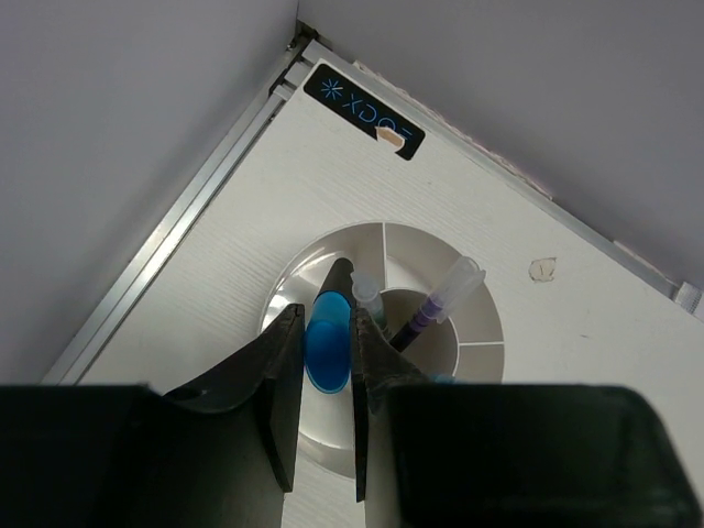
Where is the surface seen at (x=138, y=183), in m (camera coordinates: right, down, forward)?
(-0.143, -0.059, 0.297)

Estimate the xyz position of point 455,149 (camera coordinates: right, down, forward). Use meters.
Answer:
(0.102, -0.108, 0.390)

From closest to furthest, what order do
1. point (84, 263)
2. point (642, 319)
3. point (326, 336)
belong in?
point (326, 336) < point (84, 263) < point (642, 319)

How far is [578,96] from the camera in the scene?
1.041ft

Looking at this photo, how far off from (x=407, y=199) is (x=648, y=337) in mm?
262

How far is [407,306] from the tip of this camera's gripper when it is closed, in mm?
92

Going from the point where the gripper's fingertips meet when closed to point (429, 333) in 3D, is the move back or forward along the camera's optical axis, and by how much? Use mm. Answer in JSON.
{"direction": "forward", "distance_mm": 89}

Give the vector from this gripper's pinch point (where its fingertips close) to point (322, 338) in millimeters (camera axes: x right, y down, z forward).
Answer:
(-1, 4, -23)

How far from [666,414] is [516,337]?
0.535 ft

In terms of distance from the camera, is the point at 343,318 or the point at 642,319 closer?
the point at 343,318

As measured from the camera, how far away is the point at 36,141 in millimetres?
187

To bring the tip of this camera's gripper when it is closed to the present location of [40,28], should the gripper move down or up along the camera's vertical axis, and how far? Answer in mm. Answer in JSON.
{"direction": "up", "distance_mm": 104}

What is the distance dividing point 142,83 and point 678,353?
49.2 centimetres

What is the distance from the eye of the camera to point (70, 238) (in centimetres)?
25.9

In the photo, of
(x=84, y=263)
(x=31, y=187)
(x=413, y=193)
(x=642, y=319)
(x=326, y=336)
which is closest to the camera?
(x=326, y=336)

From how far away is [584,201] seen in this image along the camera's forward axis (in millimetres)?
411

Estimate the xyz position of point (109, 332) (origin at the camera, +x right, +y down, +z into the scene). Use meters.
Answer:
(-0.169, 0.047, 0.309)

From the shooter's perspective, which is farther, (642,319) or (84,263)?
(642,319)

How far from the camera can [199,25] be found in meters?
0.252

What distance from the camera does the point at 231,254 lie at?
0.329 m

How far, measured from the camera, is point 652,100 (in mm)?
291

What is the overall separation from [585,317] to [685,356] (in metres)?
0.113

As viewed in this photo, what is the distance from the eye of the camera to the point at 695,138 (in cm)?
29.8

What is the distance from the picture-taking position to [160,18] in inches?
8.47

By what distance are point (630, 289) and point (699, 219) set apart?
0.081m

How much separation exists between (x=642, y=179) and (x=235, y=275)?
1.114 ft
